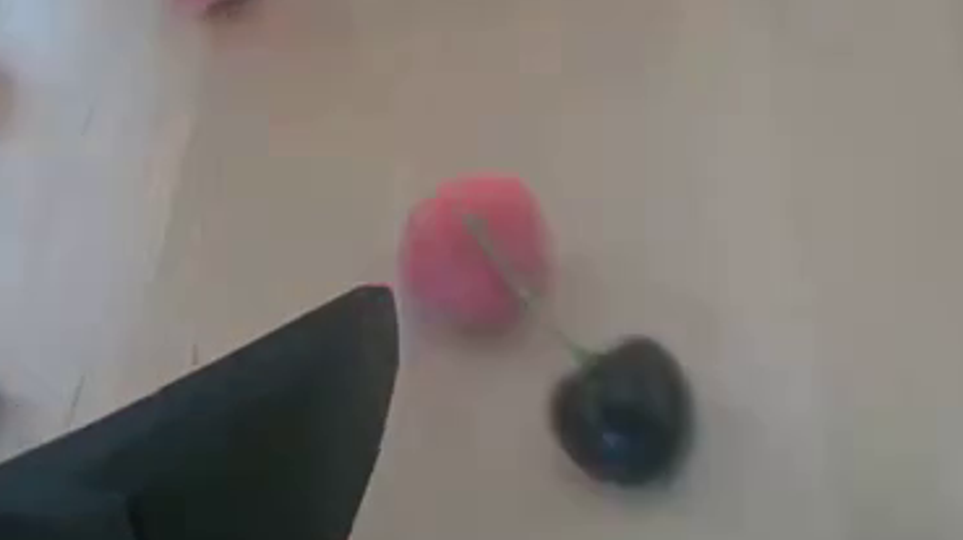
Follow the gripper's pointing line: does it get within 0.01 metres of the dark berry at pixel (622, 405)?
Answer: nope
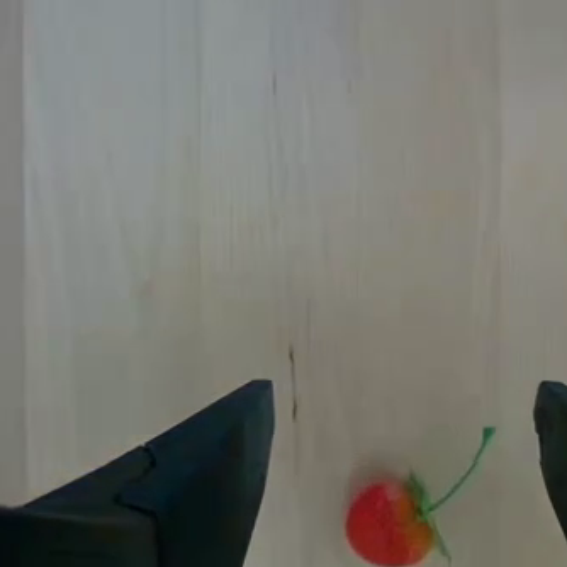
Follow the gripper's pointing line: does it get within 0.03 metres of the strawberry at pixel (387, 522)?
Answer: nope
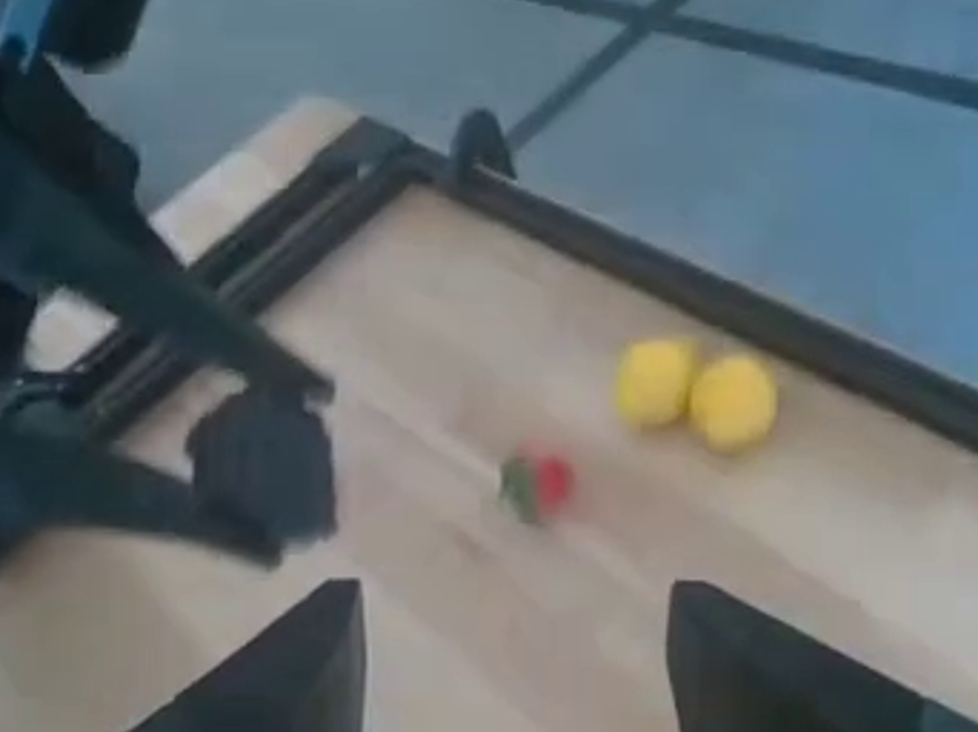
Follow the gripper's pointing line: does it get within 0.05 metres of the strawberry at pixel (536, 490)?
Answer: nope
